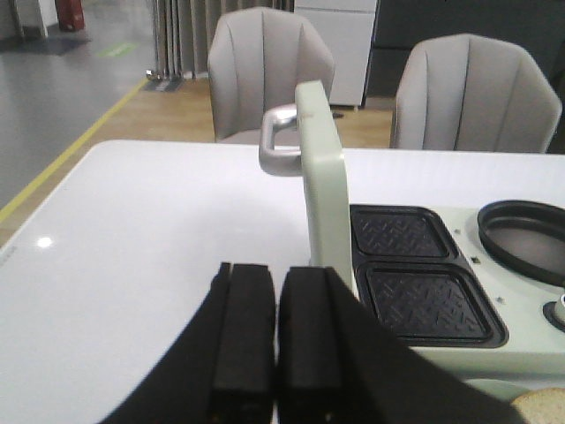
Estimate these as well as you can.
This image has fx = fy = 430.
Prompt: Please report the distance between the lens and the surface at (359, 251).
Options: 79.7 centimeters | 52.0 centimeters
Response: 52.0 centimeters

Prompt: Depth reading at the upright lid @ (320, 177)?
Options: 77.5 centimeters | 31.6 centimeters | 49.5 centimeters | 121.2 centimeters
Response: 31.6 centimeters

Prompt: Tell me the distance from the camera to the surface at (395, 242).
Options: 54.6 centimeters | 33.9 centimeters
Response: 54.6 centimeters

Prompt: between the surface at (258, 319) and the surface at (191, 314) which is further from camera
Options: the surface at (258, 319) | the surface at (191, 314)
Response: the surface at (191, 314)

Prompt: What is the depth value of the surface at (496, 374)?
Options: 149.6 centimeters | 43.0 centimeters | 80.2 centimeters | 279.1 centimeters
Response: 43.0 centimeters

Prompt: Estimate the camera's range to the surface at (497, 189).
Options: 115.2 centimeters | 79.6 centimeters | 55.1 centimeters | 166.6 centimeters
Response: 79.6 centimeters

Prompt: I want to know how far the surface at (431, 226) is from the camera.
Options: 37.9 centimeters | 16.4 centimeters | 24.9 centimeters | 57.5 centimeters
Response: 57.5 centimeters

